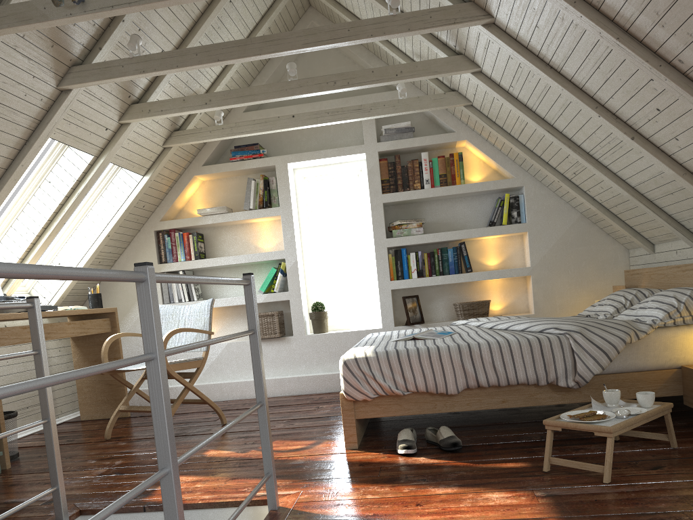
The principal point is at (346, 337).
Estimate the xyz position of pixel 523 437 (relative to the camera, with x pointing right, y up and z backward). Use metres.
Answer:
(0.80, -0.45, -2.70)

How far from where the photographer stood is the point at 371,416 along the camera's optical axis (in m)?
2.78

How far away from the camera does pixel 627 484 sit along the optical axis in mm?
1978

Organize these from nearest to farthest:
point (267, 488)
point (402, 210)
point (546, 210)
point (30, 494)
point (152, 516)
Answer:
point (267, 488) → point (152, 516) → point (30, 494) → point (546, 210) → point (402, 210)

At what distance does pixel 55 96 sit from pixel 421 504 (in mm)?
2631

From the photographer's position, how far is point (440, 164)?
4.44 m

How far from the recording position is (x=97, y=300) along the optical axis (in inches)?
166

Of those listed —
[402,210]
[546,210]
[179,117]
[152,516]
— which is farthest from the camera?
[402,210]

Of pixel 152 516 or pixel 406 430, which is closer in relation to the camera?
pixel 152 516

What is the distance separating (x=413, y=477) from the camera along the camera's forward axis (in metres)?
2.28

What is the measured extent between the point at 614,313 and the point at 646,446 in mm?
1120

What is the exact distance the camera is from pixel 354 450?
2.76 metres

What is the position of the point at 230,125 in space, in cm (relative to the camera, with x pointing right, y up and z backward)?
(-79, 144, -404)

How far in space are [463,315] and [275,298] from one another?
4.76 feet

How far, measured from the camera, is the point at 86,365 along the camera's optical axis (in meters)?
4.37

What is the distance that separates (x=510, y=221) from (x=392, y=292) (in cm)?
103

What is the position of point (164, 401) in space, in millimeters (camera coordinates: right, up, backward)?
(-390, -137, -1276)

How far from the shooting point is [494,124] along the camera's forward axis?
3.88m

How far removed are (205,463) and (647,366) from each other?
2047 mm

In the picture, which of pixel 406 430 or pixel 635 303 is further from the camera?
pixel 635 303

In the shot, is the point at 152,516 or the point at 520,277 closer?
the point at 152,516

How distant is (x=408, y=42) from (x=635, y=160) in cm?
160

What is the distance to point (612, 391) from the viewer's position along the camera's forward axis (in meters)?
2.37
